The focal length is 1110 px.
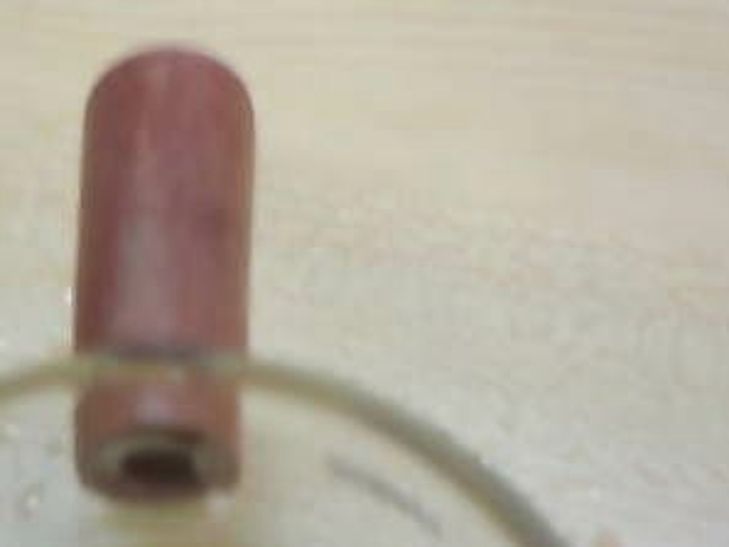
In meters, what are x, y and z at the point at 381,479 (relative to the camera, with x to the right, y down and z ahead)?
(0.002, 0.025, 0.135)

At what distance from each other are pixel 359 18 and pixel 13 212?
70 millimetres

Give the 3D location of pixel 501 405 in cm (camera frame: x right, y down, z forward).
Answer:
(1.7, 1.6, 14.2)

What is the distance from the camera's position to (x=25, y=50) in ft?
0.610

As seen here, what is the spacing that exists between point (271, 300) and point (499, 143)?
0.151 ft

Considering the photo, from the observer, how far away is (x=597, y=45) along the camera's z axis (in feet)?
0.623

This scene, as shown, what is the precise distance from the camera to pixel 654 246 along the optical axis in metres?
0.161

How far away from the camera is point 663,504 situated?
0.134m

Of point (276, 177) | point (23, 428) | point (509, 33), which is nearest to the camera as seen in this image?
point (23, 428)

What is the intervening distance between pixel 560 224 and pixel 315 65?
0.164 feet

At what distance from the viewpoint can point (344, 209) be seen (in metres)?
0.163

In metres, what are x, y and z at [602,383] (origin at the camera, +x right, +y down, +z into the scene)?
(0.029, 0.014, 0.145)

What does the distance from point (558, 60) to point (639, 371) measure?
6.2 cm

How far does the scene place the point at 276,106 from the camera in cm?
17.8

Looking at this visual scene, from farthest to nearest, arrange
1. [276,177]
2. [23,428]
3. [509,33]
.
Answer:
[509,33] → [276,177] → [23,428]

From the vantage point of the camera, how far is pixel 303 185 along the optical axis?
0.546ft

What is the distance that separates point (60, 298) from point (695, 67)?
10.6 cm

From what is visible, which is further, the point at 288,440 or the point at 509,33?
the point at 509,33

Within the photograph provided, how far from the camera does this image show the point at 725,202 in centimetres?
16.7

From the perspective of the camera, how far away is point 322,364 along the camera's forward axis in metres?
0.145

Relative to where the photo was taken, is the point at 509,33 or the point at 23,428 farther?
the point at 509,33
